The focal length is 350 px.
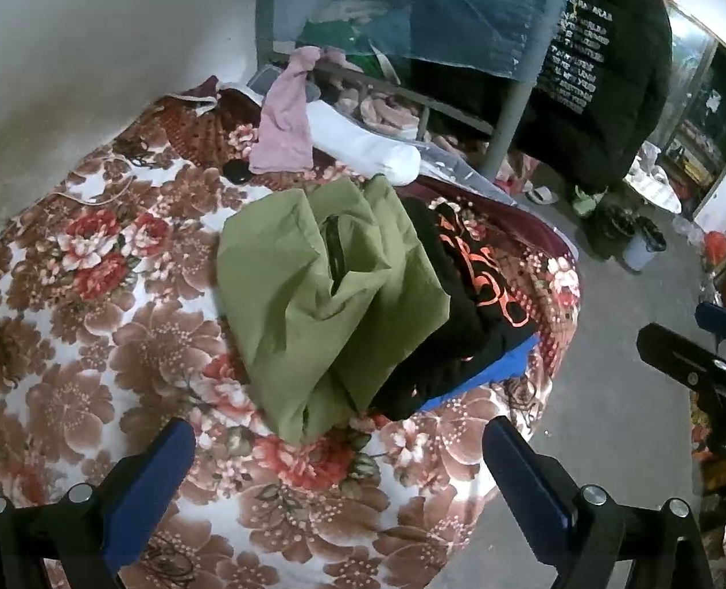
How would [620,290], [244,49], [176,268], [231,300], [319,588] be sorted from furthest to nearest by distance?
[620,290] → [244,49] → [176,268] → [231,300] → [319,588]

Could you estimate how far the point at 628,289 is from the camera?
1748mm

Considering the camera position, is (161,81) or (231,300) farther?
(161,81)

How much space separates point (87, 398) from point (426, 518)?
62.2 centimetres

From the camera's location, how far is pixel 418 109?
875mm

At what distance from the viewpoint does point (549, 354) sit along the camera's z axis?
2.039 feet

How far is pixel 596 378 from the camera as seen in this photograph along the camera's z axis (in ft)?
4.344

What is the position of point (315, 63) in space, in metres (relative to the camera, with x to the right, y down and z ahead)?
(-0.135, -0.737, 0.927)

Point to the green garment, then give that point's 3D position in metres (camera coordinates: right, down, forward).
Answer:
(322,301), at (-0.042, 0.007, 0.358)

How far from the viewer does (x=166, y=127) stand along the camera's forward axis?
2.750 ft

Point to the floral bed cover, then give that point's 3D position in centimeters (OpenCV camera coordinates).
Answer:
[63, 404], at (-55.7, 19.5, 45.1)

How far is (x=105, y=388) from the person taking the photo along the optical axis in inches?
19.29

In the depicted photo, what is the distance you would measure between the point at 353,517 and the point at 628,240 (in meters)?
2.425

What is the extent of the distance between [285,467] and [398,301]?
30.5 cm

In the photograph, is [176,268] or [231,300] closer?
[231,300]

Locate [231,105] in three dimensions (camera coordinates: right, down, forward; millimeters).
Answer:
(-392, -595, 918)

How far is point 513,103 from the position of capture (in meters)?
0.688

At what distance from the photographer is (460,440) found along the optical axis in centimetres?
52.4

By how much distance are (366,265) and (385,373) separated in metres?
0.129
